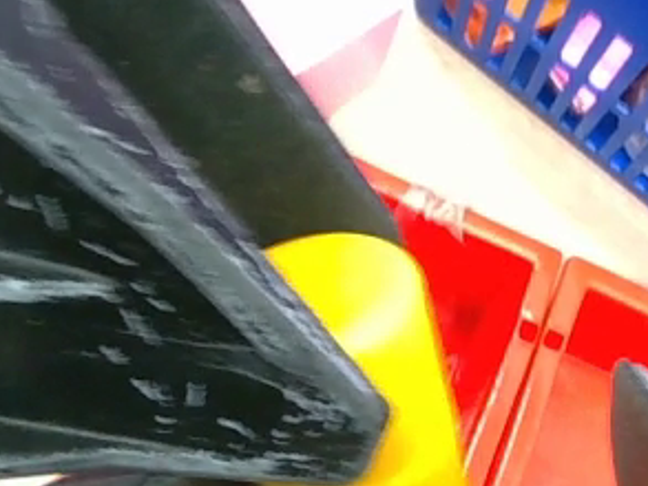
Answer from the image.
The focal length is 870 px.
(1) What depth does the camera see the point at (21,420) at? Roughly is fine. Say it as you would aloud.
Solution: Nine centimetres.
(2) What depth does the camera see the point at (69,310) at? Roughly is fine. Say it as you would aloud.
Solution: Nine centimetres.
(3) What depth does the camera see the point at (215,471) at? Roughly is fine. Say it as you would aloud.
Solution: Ten centimetres.
